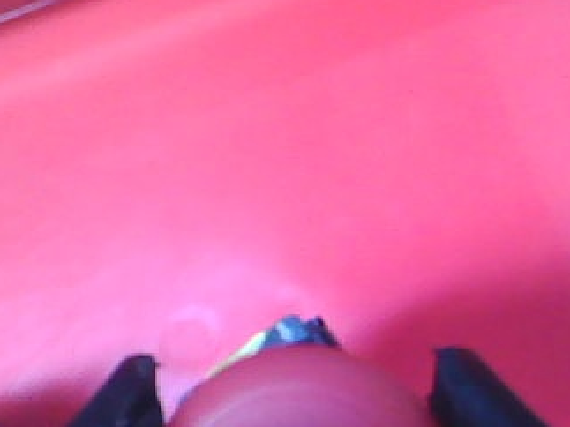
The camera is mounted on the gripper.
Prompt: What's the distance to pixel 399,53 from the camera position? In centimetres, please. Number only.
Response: 24.1

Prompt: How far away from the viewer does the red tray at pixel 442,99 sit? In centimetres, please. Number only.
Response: 23.6

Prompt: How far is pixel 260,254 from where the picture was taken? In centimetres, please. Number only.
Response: 23.0

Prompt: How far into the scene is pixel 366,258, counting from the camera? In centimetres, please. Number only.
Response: 22.7

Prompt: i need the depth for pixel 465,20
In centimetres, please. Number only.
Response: 24.2

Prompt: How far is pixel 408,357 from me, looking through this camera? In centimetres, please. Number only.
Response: 22.0

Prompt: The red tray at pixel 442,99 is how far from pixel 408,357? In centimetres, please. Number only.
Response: 7.0

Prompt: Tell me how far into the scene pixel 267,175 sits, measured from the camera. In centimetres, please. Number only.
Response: 23.6

